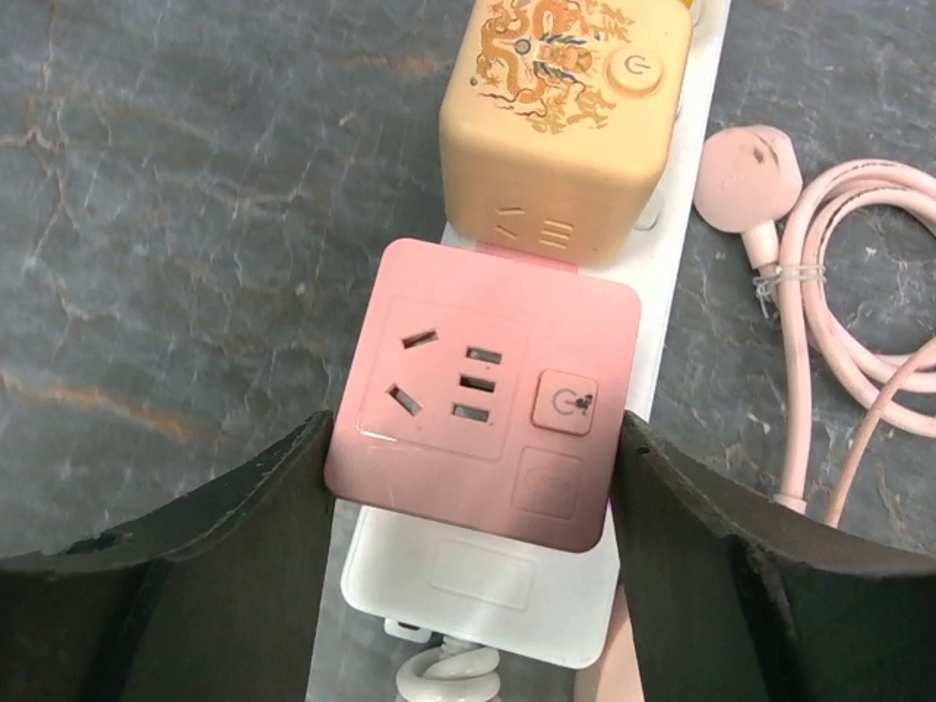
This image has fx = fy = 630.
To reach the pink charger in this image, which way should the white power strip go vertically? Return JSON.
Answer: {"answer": "up"}
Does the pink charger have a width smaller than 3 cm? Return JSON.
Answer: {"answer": false}
